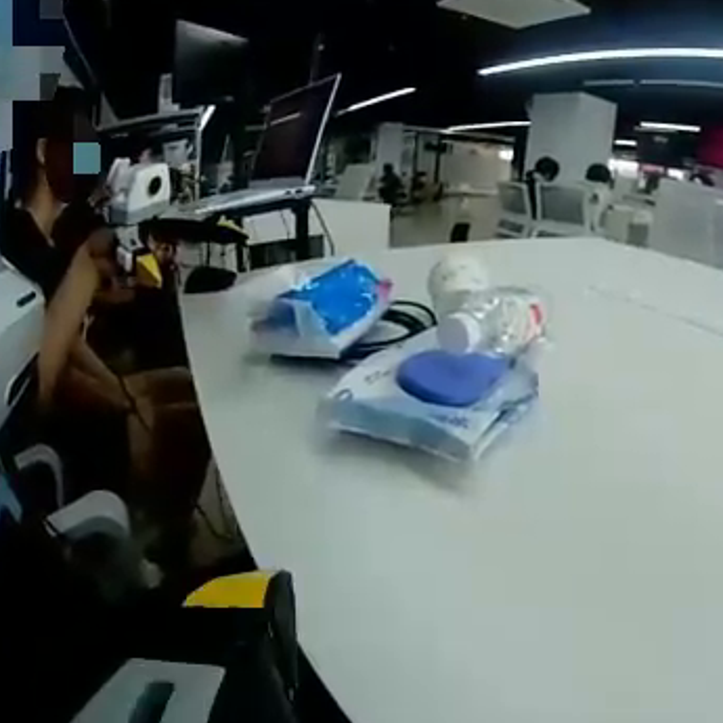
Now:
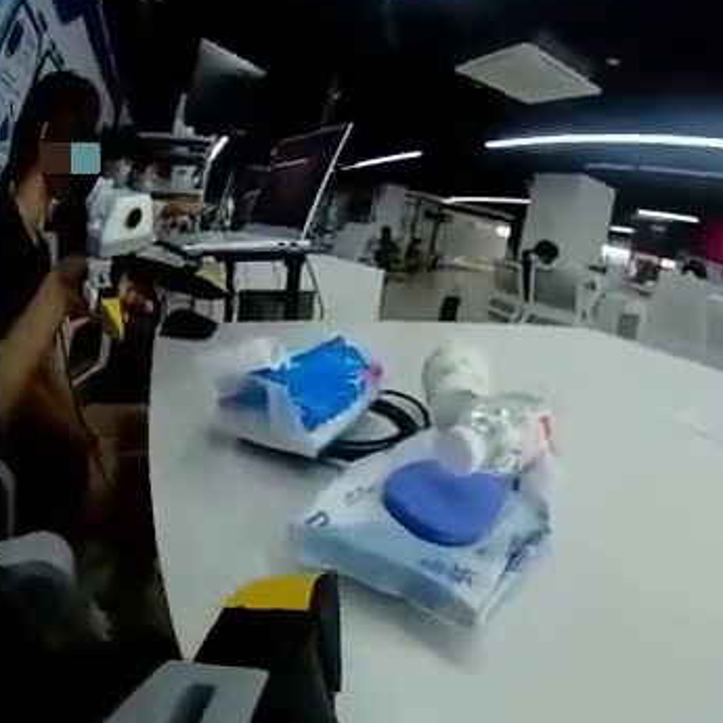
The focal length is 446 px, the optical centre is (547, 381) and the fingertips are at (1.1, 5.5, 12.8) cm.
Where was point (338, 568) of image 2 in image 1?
[359, 428]
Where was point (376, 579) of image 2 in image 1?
[389, 432]
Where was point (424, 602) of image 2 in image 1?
[428, 444]
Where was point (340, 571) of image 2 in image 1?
[361, 429]
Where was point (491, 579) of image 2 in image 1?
[483, 424]
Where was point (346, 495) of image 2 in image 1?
[366, 377]
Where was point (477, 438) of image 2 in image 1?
[473, 322]
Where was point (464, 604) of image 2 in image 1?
[460, 441]
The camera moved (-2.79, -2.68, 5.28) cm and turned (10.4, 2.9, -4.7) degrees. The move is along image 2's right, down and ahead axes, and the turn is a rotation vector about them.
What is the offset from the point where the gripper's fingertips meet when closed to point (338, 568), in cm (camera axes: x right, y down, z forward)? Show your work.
In image 1: (359, 428)
Lens distortion: too large to triangulate
Depth ~ 19.0 cm
Right of the camera ~ -10.4 cm
Down from the camera ~ 9.3 cm
Offset = (right, down, depth) - fingertips = (-10.4, 9.3, 19.0) - (1.1, 5.5, 12.8) = (-11.5, 3.8, 6.2) cm
Between the fingers? no
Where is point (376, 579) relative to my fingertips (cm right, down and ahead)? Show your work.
In image 1: (389, 432)
Lens distortion: too large to triangulate
Depth ~ 18.5 cm
Right of the camera ~ -8.1 cm
Down from the camera ~ 9.4 cm
Offset = (right, down, depth) - fingertips = (-8.1, 9.4, 18.5) - (1.1, 5.5, 12.8) = (-9.2, 3.9, 5.7) cm
Between the fingers? no
